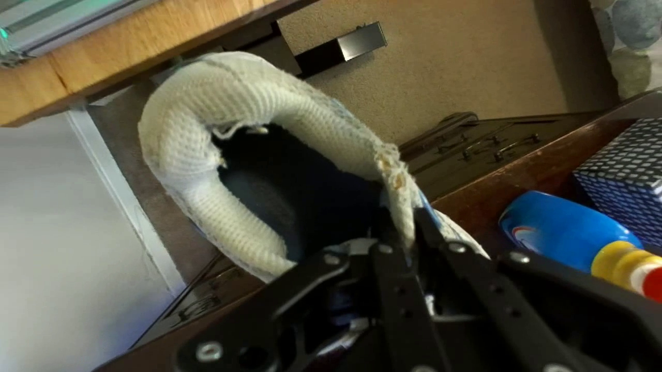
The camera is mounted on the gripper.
[request] Find a patterned tissue box and give the pixel.
[reply] (620, 170)
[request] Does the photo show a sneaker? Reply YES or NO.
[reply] NO
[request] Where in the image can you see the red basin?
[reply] not in this picture
[request] What depth does the camera see the spot at (479, 102) at (centimetres)? No need to be exact.
[reply] 126 centimeters
[request] What's the camera's distance to the spot at (124, 151) (centimetres)? No need to be exact.
[reply] 129 centimeters
